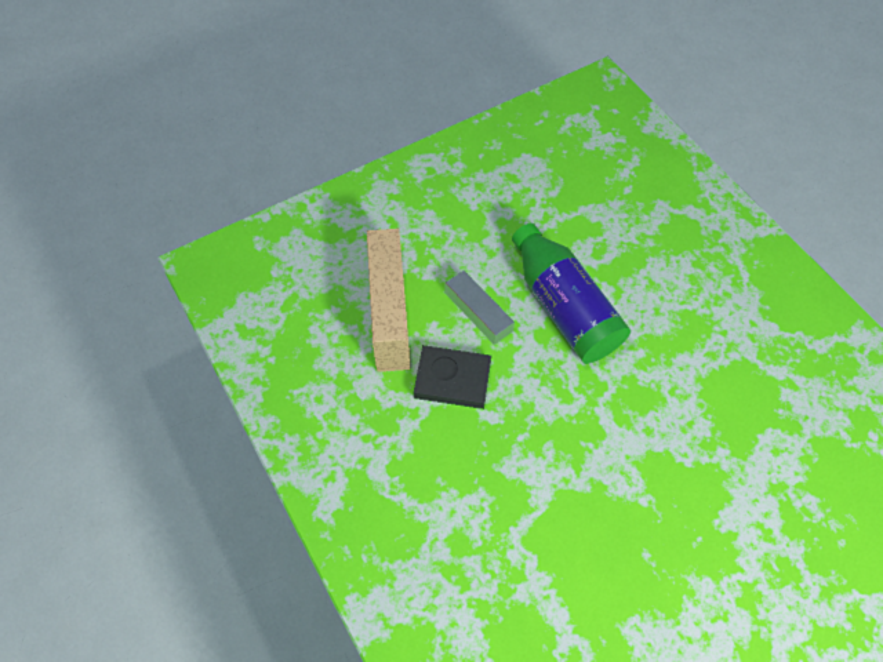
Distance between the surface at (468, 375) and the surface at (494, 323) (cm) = 6.2
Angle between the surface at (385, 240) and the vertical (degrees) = 90
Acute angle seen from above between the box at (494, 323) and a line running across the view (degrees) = 51
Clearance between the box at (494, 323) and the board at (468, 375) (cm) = 1.9
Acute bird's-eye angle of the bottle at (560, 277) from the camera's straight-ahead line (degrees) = 30
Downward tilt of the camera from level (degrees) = 61
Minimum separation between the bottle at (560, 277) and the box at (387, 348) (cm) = 12.0
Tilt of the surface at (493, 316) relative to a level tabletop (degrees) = 0
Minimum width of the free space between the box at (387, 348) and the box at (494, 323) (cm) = 4.3
